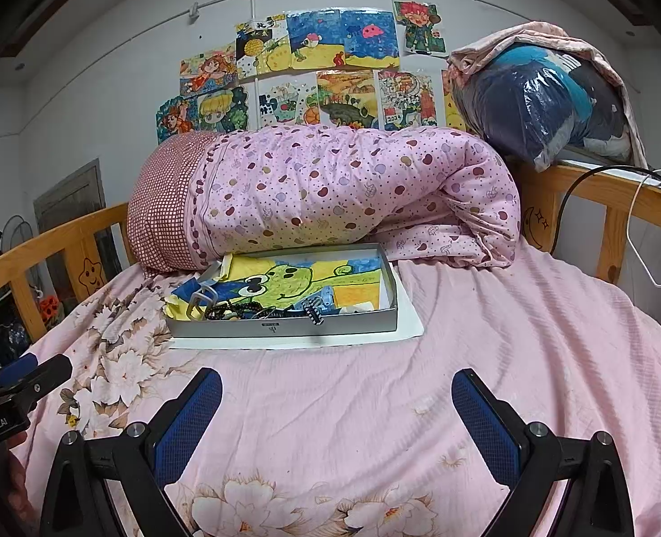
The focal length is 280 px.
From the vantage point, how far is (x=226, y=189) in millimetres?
549

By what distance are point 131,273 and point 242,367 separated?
52.9 cm

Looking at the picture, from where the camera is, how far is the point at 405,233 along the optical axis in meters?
0.545

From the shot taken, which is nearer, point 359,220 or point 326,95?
point 359,220

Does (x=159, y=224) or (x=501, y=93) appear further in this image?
(x=159, y=224)

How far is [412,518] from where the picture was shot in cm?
12.0

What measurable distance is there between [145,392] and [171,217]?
40.5 cm

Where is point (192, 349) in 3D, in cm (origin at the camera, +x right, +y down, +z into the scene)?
(-19.4, 11.0, 34.0)

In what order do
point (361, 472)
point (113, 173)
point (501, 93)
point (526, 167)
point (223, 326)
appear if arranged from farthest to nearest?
point (113, 173) > point (526, 167) > point (501, 93) > point (223, 326) > point (361, 472)

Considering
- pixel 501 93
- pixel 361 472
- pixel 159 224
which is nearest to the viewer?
pixel 361 472

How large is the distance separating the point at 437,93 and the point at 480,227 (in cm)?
99.6

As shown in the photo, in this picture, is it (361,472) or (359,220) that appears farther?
(359,220)

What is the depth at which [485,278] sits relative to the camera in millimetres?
408

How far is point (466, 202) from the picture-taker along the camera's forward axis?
1.498 feet

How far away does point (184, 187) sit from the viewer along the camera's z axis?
551 mm

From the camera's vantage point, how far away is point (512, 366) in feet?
0.740

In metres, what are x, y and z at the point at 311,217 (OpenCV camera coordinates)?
(-0.034, -0.093, 0.498)

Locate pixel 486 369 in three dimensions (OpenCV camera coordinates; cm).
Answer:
(15.9, 10.0, 23.5)

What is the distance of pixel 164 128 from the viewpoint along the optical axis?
1.069 meters

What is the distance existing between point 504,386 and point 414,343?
12.4cm

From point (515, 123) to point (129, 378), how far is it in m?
0.778

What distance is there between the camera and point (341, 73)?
3.349ft

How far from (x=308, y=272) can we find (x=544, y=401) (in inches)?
17.45
